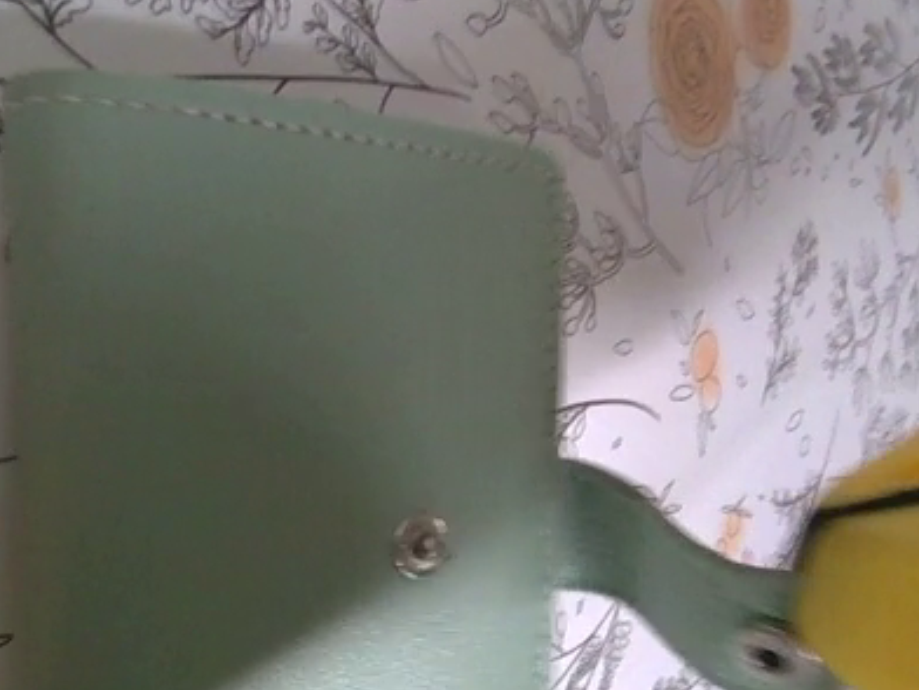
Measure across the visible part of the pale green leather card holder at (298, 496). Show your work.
True size ≈ 8.0 cm
Opposite edges: (22, 550), (636, 531)
Size in the image = sqrt((636 - 22)^2 + (550 - 531)^2) = 614 px
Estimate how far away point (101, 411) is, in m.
0.095
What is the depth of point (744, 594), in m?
0.108
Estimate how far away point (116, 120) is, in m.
0.093
